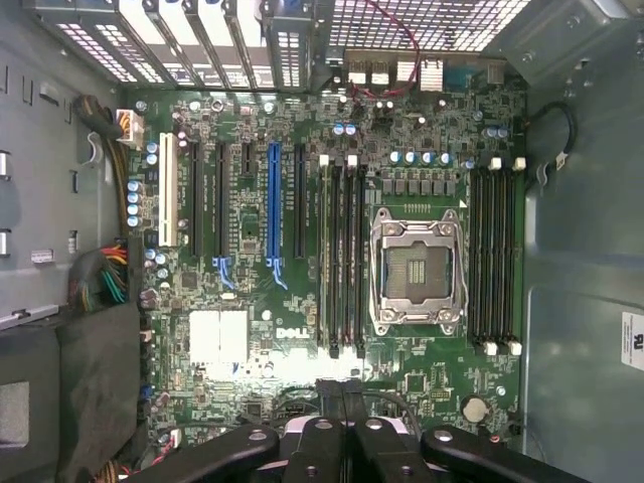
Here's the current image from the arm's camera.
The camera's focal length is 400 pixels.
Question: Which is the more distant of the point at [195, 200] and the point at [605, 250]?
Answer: The point at [195, 200], it's more distant.

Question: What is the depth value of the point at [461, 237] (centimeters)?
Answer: Roughly 32.8 centimeters from the viewpoint.

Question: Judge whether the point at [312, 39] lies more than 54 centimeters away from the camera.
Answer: nope

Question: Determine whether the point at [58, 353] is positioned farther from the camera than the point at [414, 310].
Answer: nope

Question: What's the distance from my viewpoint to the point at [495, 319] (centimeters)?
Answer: About 32.9 centimeters.

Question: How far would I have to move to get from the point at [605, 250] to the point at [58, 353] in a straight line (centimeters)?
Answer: ~32.0 centimeters

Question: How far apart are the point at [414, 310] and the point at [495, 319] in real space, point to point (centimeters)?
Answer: 7.0 centimeters or so.

